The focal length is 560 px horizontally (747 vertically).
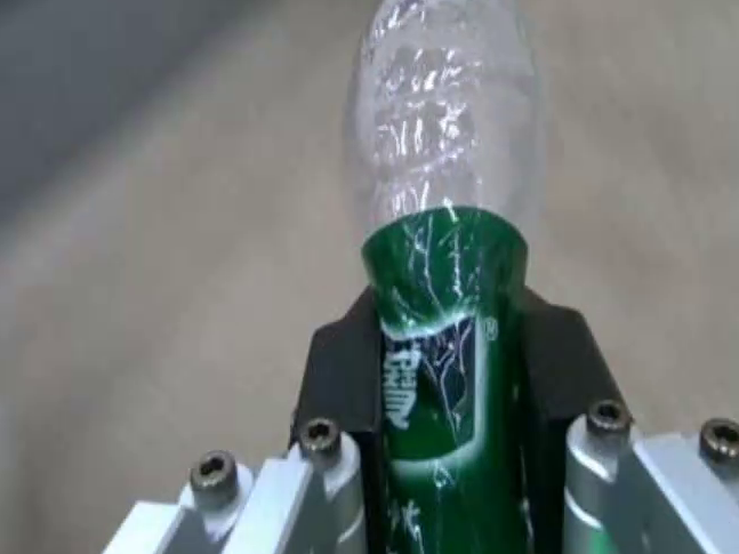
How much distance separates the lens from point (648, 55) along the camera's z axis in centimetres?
66.0

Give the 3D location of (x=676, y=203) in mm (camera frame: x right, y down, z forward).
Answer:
(288, -51, 509)

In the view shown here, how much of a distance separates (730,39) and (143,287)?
70.2cm

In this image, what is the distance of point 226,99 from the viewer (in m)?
0.760

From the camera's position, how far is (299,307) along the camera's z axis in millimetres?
517

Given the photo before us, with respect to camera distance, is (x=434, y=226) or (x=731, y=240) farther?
(x=731, y=240)

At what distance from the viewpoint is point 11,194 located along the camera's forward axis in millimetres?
711

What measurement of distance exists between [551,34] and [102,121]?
611 mm

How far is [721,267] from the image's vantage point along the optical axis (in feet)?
1.498

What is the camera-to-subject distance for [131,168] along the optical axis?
27.59 inches

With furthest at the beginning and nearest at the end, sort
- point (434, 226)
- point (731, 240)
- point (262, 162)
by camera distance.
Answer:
point (262, 162)
point (731, 240)
point (434, 226)

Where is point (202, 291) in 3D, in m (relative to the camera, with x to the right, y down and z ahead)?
(-0.160, 0.010, 0.551)

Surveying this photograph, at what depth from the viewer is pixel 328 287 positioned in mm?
526

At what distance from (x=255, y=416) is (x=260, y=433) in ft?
0.050

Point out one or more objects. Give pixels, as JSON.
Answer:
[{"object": "clear bottle", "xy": [447, 190]}]

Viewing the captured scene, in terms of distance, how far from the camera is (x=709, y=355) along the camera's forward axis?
413 millimetres

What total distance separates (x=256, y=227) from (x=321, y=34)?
33.0 cm

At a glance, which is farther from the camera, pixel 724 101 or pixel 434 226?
pixel 724 101
